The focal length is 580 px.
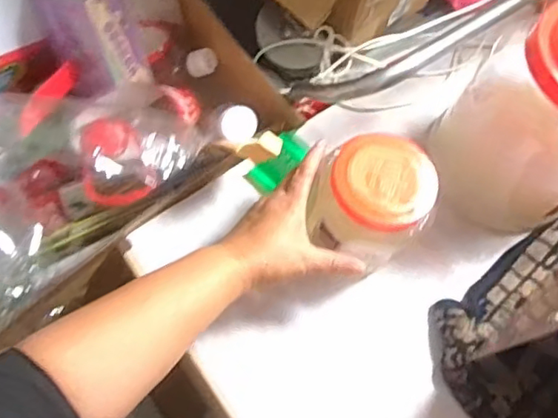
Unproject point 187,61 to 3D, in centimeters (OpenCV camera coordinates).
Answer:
(-11.2, -17.8, 67.7)

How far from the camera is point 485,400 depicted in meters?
0.57

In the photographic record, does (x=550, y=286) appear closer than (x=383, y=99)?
Yes

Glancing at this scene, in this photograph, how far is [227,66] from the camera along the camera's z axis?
2.210 ft

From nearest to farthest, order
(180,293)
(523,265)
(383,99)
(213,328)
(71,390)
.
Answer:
1. (71,390)
2. (180,293)
3. (213,328)
4. (523,265)
5. (383,99)

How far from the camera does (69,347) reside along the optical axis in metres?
0.39

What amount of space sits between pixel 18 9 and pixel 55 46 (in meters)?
0.07

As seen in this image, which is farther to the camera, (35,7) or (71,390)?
(35,7)

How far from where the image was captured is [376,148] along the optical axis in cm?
52.4

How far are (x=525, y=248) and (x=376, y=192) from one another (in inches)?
8.29

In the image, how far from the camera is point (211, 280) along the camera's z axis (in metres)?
0.48

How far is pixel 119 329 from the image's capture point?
42.3 cm

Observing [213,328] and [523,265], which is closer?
[213,328]

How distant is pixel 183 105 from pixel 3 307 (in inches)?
10.70

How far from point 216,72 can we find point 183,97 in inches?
3.08

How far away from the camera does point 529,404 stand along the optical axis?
0.58 m

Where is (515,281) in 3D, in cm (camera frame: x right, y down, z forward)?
(22.7, 6.7, 61.3)

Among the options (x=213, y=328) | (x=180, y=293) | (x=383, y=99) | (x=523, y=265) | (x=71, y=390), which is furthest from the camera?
(x=383, y=99)

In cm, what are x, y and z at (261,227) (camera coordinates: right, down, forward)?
(-1.8, 1.4, 51.5)

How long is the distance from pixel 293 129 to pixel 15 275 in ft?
1.06

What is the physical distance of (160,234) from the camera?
59.2 cm

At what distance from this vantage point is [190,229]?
0.60m

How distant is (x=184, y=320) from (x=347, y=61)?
0.36m
